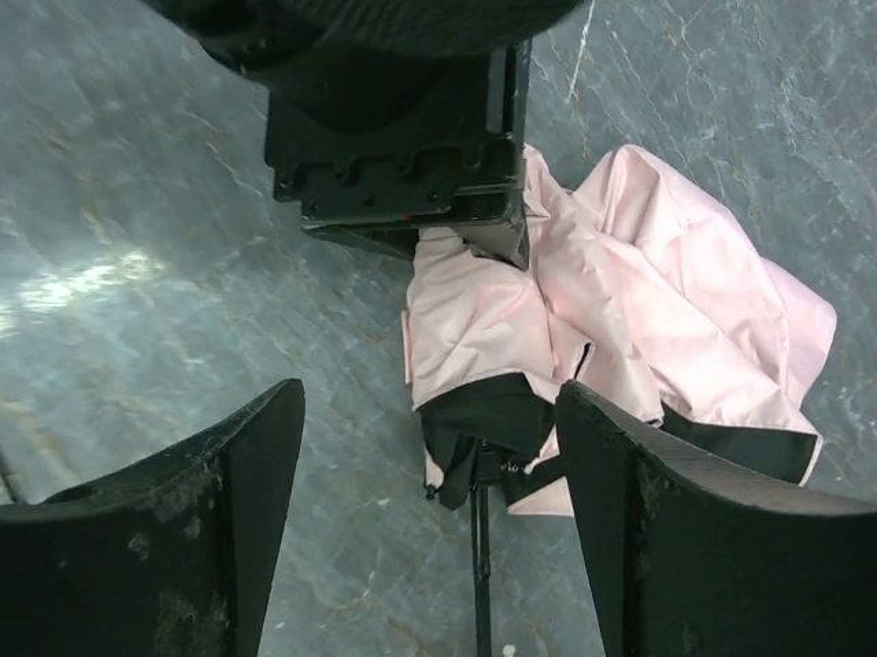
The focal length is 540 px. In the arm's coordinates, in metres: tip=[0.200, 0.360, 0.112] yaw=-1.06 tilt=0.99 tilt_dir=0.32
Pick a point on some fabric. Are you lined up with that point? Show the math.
Fabric: pixel (647, 300)
Spot straight below the gripper: (368, 385)
Gap right in the picture ~ 0.107 m
Gap up in the picture ~ 0.034 m
Picture right, in the arm's axes = (cos(yaw), sin(yaw)) = (cos(-1.06), sin(-1.06)) = (0.489, -0.872)
Picture up, in the arm's axes = (-sin(yaw), cos(yaw)) = (0.872, 0.489)
Move = gap right * picture right + gap up * picture up = 0.107 * (0.489, -0.872) + 0.034 * (0.872, 0.489) = (0.082, -0.077) m
New position = tip + move = (0.200, 0.360) + (0.082, -0.077) = (0.282, 0.283) m
Length of the move = sqrt(0.082**2 + (-0.077)**2) = 0.112 m
Lined up (within 0.02 m)? 0.112 >= 0.02, so no
